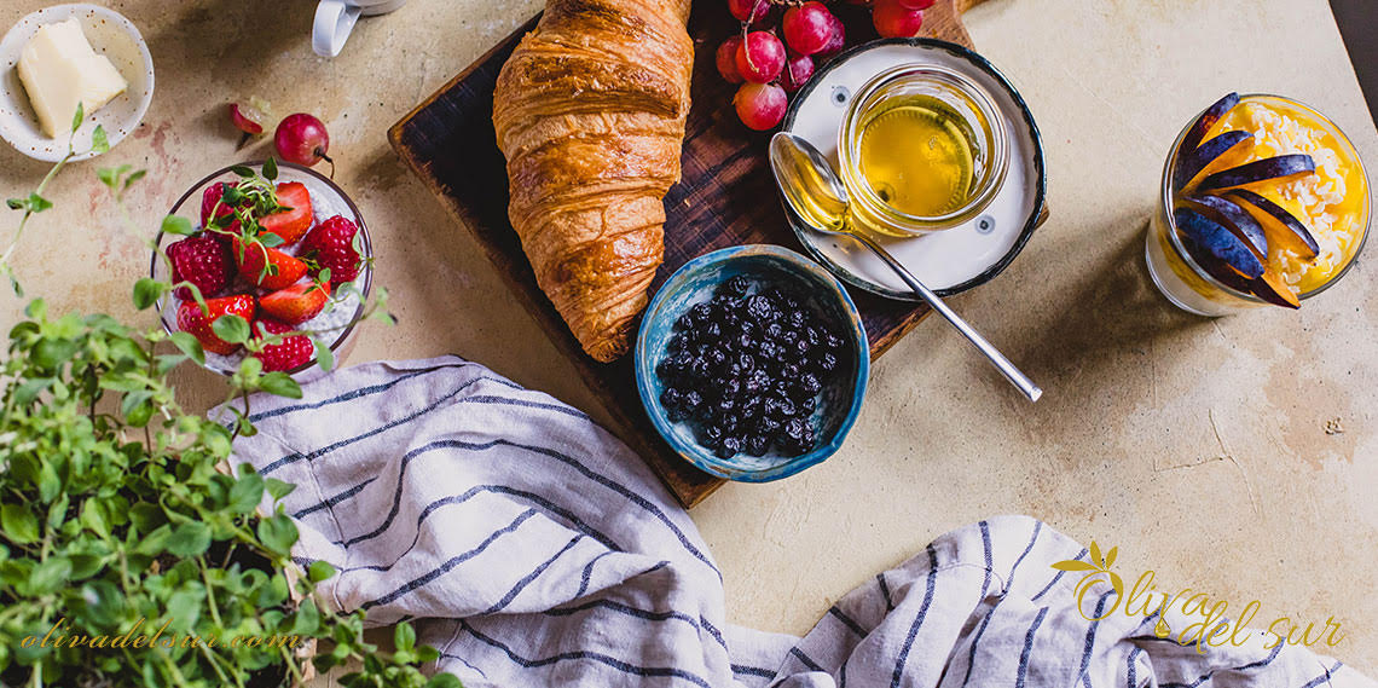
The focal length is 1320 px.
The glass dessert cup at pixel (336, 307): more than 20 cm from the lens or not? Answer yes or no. yes
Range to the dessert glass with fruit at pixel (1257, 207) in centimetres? 49.2
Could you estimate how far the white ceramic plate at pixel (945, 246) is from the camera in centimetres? 52.0
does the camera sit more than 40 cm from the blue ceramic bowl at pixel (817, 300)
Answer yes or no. yes
